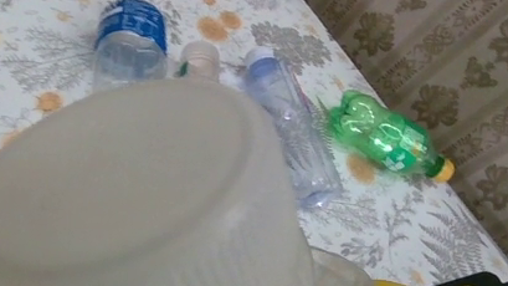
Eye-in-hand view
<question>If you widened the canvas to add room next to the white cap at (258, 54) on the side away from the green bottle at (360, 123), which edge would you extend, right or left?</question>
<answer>Left</answer>
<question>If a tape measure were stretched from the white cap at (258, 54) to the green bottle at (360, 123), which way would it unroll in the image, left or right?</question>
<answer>Right</answer>
